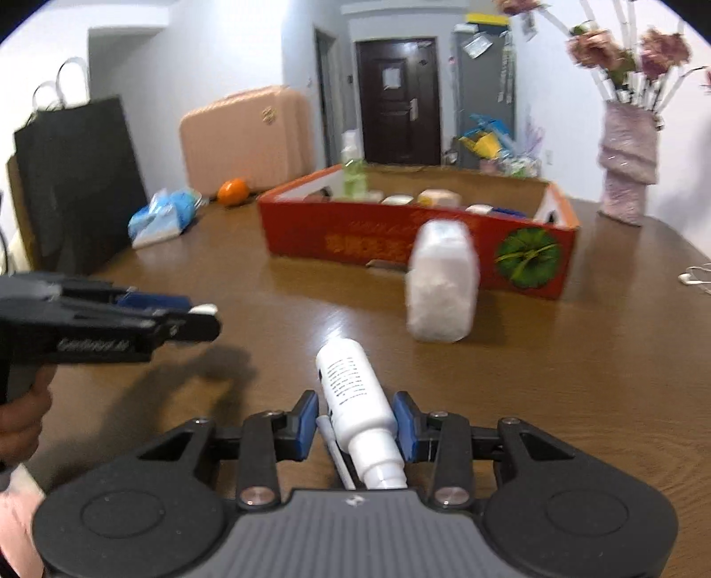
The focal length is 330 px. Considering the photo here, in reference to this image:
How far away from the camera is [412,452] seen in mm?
95

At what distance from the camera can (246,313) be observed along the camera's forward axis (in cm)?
27.8

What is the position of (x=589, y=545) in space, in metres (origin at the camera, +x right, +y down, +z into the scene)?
(0.039, 0.038, 0.035)

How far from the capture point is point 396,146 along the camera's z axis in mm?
4287

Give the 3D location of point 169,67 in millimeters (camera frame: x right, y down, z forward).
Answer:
(-1906, -2575, 2197)

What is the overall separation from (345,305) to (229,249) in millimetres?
229

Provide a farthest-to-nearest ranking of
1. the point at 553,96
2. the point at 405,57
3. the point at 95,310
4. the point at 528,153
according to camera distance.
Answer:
the point at 405,57 > the point at 528,153 > the point at 553,96 > the point at 95,310

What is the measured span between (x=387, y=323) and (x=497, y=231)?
0.119 metres

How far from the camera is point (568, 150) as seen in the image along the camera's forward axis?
3.913 ft

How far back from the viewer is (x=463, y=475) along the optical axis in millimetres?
64

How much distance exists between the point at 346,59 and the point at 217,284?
184.10 inches

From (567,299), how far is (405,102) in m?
4.738

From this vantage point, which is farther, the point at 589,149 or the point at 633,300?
the point at 589,149

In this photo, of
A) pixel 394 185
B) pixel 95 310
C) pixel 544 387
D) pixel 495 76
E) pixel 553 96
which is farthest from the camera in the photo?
pixel 495 76

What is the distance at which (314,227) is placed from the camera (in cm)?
32.5

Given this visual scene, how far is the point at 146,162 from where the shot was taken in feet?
9.494

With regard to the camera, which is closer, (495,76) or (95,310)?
(95,310)

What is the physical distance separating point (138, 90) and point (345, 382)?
4184 millimetres

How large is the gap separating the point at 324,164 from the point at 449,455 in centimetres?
380.1

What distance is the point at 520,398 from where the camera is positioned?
17.9 cm

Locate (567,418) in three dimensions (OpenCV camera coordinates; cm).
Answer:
(12.4, 5.8, 16.0)

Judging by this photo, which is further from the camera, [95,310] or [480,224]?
[480,224]

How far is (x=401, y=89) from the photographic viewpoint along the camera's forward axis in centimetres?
376.5
